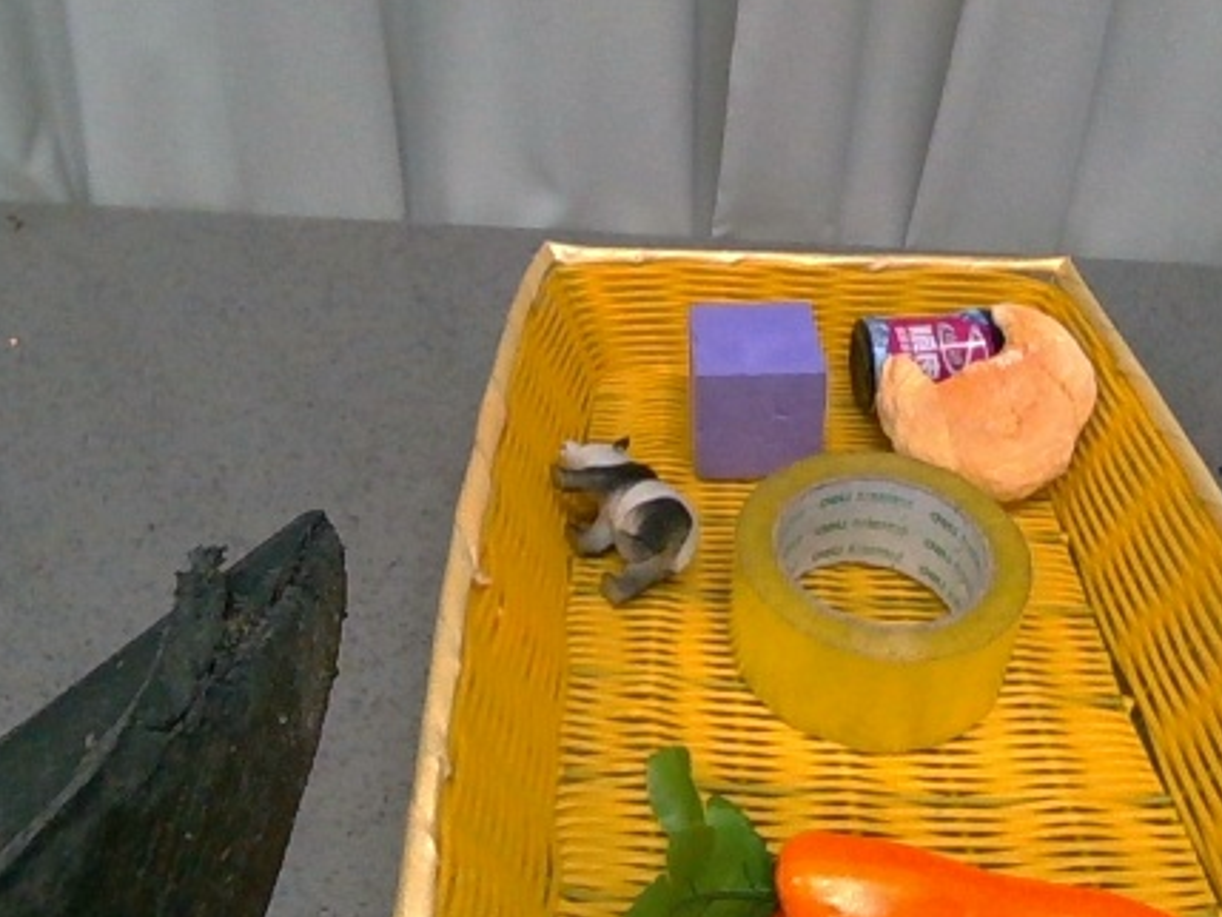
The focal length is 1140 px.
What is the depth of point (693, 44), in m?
0.669
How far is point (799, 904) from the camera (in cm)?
32.3
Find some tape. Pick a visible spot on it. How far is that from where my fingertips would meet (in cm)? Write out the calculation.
Where the fingertips would meet: pixel (818, 553), depth ~ 10.2 cm
Tape: pixel (864, 684), depth ~ 38.6 cm
Forward = object depth - fingertip depth = 38.6 - 10.2 = 28.4 cm
Right of the fingertips ~ 4.5 cm
Down from the fingertips ~ 9.7 cm
Total distance = sqrt(forward**2 + right**2 + down**2) = sqrt(28.4**2 + 4.5**2 + 9.7**2) = 30.3 cm
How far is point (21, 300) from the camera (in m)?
0.643
